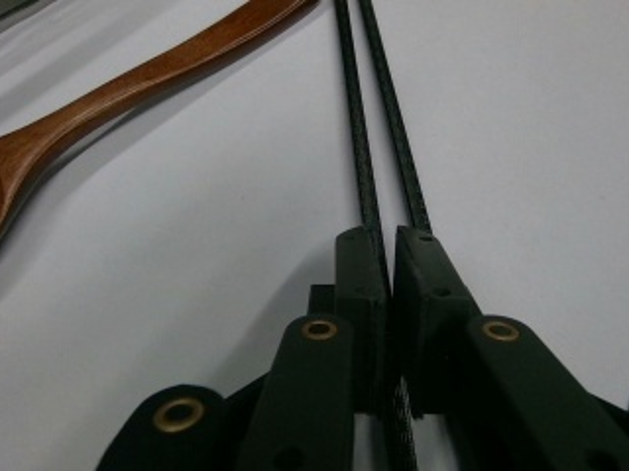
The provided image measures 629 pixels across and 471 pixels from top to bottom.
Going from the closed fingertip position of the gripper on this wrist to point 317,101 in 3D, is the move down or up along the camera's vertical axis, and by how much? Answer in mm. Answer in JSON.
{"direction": "up", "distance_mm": 49}

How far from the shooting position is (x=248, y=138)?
129 millimetres

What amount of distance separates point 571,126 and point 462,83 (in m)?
0.04

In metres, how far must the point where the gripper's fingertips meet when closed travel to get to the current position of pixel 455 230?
0.02

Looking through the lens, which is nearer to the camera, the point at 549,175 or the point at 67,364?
the point at 67,364

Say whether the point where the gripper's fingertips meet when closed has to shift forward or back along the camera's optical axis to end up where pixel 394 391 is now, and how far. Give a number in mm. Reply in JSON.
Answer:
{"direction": "back", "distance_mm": 29}

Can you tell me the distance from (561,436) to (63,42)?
0.564 feet

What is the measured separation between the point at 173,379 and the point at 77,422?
22 mm

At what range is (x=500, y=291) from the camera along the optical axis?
0.359 feet

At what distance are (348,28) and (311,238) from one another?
81 millimetres

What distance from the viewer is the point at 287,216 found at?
4.67 inches

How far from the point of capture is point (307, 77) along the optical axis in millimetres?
139

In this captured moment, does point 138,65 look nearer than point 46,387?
No

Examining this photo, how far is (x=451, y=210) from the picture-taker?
12.0 cm

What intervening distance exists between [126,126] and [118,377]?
0.07 m

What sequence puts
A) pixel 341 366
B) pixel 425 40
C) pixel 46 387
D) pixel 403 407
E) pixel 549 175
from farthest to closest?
pixel 425 40
pixel 549 175
pixel 46 387
pixel 403 407
pixel 341 366

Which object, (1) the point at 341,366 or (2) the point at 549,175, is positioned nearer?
(1) the point at 341,366

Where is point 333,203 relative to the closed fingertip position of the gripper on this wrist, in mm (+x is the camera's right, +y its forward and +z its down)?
(-13, 9, -16)

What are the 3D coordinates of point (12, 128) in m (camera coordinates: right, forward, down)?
(-0.088, 0.131, -0.032)

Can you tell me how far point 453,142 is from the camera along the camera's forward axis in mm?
129

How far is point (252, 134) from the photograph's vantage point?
0.13m

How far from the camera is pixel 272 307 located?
0.354 feet

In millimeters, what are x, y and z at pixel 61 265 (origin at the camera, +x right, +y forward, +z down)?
(-64, 113, 8)

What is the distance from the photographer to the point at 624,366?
101mm

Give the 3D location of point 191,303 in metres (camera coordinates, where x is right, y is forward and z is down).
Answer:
(-0.030, 0.109, 0.017)

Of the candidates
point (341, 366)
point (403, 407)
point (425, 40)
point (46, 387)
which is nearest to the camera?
point (341, 366)
